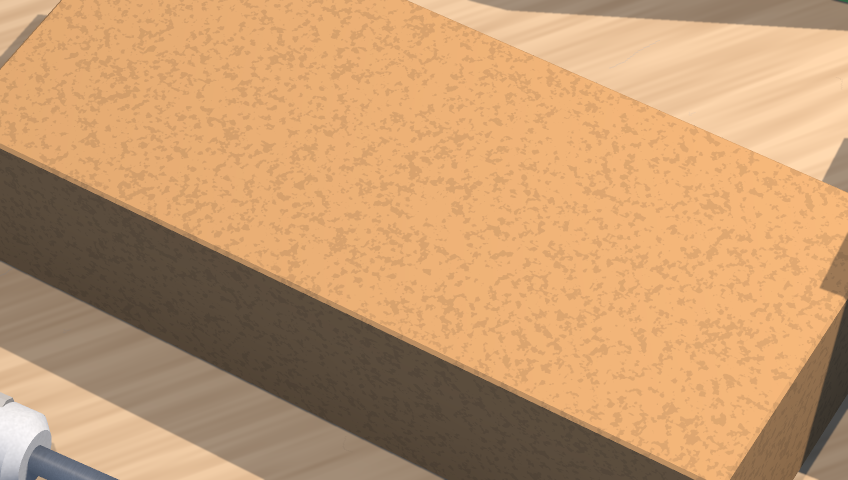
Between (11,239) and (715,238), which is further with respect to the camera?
(11,239)

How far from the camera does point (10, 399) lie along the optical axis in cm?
76.1

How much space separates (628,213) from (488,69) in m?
0.05

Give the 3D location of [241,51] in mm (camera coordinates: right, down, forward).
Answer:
(-44, -45, 786)

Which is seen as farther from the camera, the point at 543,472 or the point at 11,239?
the point at 11,239

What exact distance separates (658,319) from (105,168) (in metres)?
0.14

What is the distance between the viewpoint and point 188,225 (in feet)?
2.47

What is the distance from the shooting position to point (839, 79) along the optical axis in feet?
2.76

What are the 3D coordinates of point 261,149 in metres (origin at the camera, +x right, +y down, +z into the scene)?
(-0.038, -0.021, 0.767)

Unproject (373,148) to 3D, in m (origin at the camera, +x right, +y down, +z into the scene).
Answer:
(-0.012, -0.021, 0.766)

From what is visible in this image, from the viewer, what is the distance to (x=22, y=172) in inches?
30.41

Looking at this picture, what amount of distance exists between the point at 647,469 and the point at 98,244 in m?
0.15

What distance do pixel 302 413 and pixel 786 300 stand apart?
4.81 inches

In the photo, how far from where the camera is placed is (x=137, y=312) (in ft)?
2.60

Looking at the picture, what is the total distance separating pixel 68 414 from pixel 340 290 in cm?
8.3

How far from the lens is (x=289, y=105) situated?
0.78m

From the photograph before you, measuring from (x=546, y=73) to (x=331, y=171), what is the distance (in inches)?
2.30

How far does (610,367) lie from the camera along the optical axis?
2.383ft

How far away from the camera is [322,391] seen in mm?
770

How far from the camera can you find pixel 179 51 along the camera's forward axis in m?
0.79
